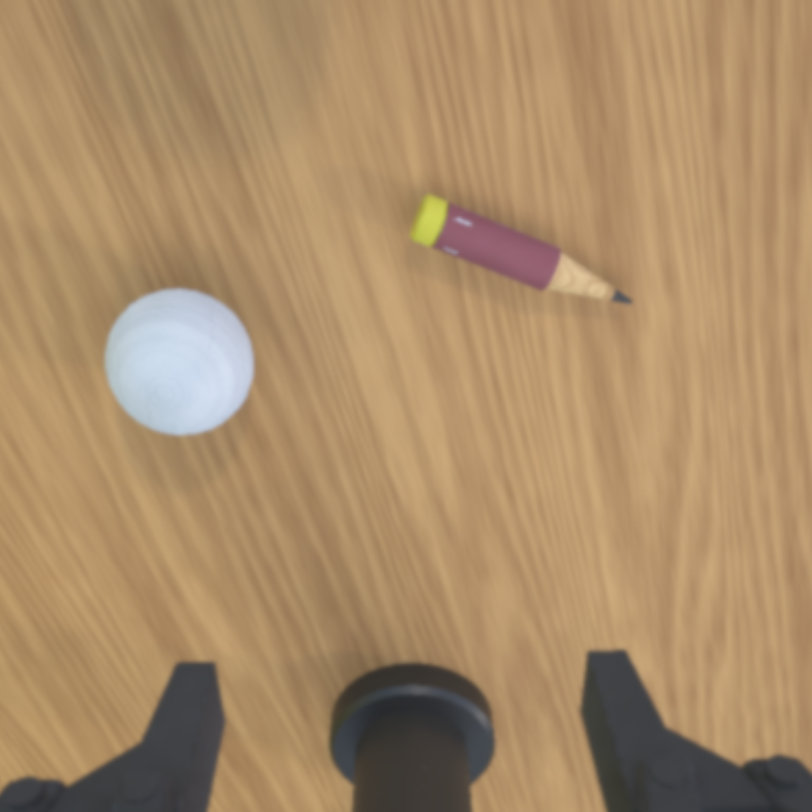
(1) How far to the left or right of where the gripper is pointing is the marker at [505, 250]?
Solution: It comes to 1.7 in right.
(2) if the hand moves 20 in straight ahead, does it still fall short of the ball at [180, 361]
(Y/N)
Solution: N
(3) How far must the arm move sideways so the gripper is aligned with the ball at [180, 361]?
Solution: 3.0 in left, approximately.
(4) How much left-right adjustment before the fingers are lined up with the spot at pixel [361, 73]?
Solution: Roughly 0.4 in left.
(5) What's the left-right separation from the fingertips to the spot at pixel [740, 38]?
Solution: I'd say 4.9 in right.
